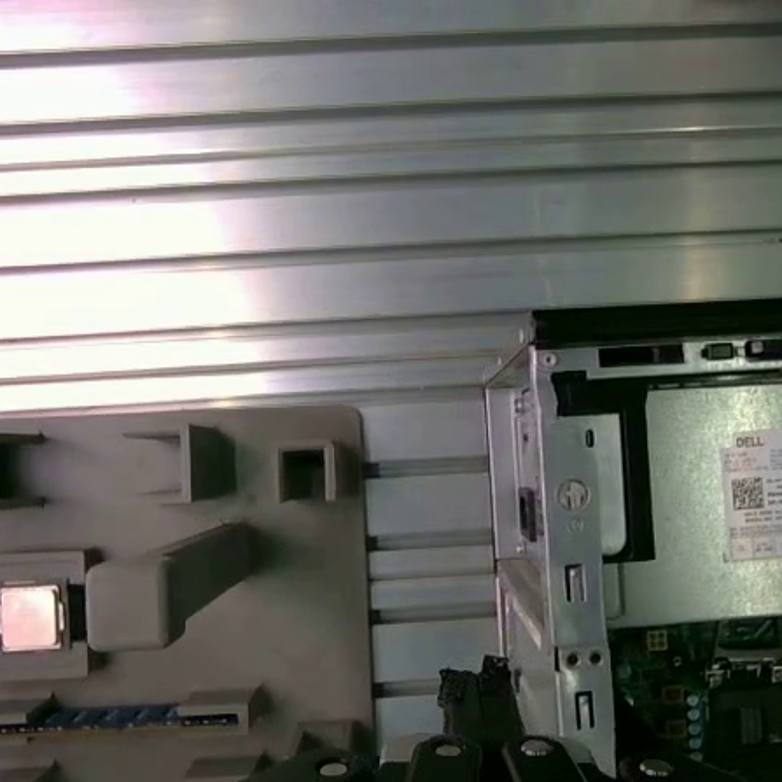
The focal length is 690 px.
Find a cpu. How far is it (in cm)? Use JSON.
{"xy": [28, 616], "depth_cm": 35.3}
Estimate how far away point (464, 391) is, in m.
0.38
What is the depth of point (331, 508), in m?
0.37
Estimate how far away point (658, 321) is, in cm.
21.4
